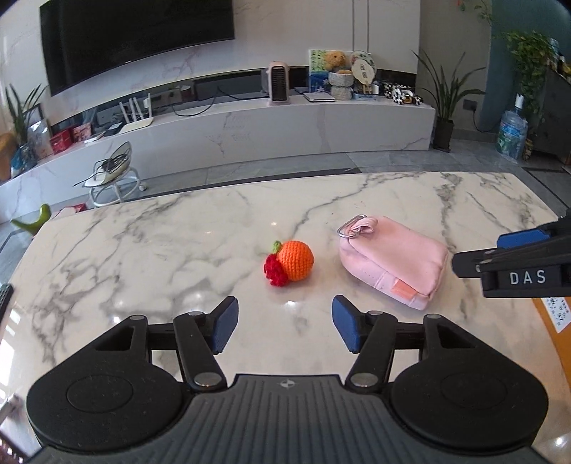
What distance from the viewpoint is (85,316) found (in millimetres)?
254

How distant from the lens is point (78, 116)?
1.235 metres

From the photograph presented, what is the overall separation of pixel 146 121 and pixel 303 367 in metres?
1.517

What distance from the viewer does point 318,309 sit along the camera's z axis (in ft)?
0.874

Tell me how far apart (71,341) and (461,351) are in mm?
364

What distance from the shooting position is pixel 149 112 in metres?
1.284

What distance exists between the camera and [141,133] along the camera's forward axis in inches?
47.31

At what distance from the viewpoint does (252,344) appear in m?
0.239

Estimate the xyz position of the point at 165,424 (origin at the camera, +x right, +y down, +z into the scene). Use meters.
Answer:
(-0.026, 0.039, 0.042)

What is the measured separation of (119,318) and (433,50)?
2.148 metres

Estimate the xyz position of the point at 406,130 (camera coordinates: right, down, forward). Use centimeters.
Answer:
(74.9, -68.2, 144.9)

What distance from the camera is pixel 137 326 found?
8.2 centimetres

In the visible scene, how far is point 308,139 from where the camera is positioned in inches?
55.67

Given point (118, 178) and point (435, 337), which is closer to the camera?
point (435, 337)

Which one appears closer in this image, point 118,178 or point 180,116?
point 118,178

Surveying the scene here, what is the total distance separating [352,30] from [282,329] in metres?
1.709

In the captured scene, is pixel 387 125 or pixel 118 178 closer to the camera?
pixel 118 178
